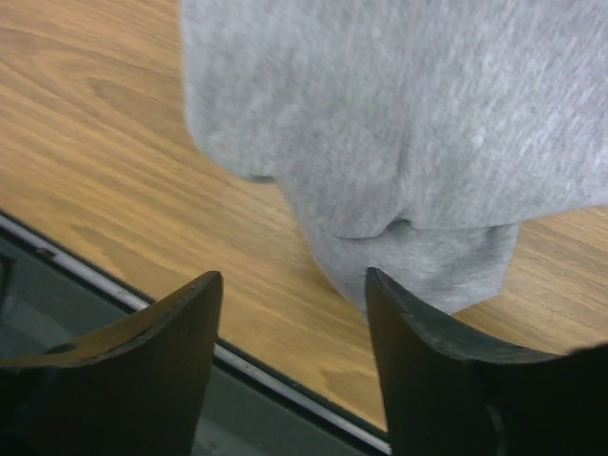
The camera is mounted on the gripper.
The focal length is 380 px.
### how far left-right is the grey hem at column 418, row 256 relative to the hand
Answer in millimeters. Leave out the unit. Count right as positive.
+62

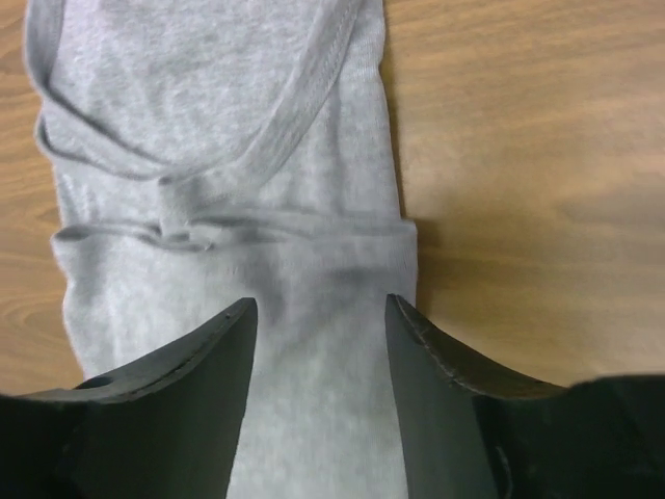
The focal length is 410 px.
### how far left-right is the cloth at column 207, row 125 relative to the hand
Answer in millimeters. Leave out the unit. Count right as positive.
-54

